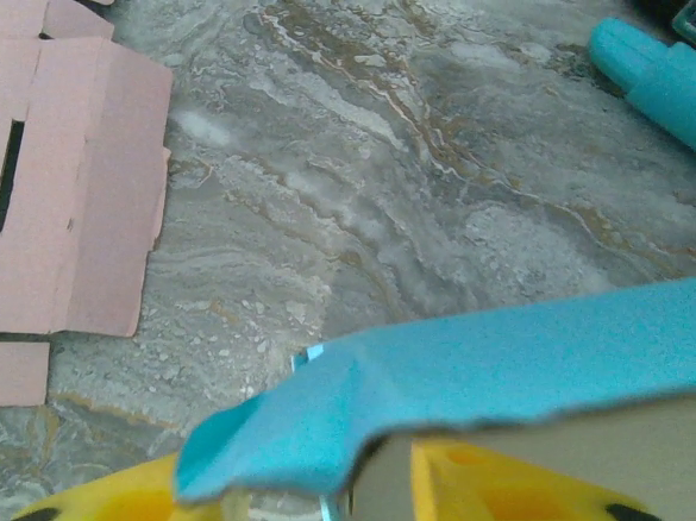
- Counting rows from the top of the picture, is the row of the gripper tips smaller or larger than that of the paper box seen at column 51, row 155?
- larger
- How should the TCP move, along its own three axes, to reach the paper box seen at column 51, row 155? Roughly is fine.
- left 11 cm, up 4 cm and forward 13 cm
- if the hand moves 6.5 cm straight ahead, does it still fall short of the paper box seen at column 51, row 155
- yes
